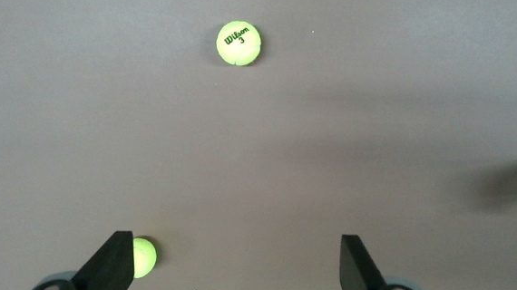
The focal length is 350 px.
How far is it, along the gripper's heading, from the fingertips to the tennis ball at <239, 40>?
37.4 centimeters

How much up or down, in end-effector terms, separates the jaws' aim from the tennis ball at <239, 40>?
15.1 centimeters up

